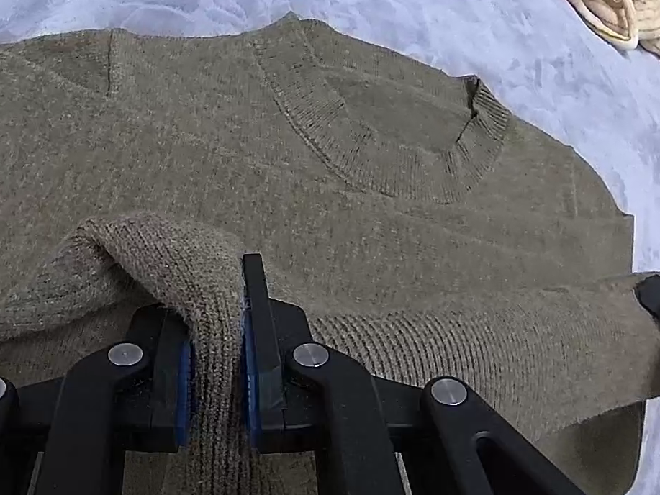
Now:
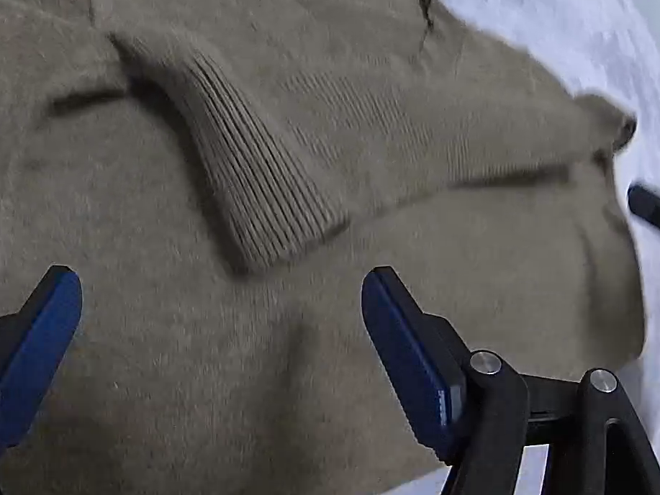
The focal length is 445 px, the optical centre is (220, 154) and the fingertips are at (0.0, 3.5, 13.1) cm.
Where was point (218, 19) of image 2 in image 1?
[243, 96]
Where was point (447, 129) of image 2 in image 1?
[467, 235]
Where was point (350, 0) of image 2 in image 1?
[389, 82]
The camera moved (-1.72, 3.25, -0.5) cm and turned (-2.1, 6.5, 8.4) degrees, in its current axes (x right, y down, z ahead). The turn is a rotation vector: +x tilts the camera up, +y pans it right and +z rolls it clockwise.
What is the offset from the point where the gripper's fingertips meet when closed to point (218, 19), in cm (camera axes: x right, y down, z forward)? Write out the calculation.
Same point in image 1: (243, 96)
Lens distortion: too large to triangulate
Estimated depth ~ 21.6 cm
Right of the camera ~ -0.1 cm
Down from the camera ~ -6.8 cm
From the fingertips = (right, down, depth) - fingertips = (-0.1, -6.8, 21.6) - (0.0, 3.5, 13.1) = (-0.1, -10.3, 8.5) cm
Is that point where the fingertips would close? no
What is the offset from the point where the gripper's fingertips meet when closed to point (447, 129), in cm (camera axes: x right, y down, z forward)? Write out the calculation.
Same point in image 1: (467, 235)
Lens distortion: too large to triangulate
Estimated depth ~ 22.9 cm
Right of the camera ~ 12.9 cm
Down from the camera ~ -1.4 cm
From the fingertips = (right, down, depth) - fingertips = (12.9, -1.4, 22.9) - (0.0, 3.5, 13.1) = (12.9, -4.9, 9.8) cm
Is that point where the fingertips would close? no
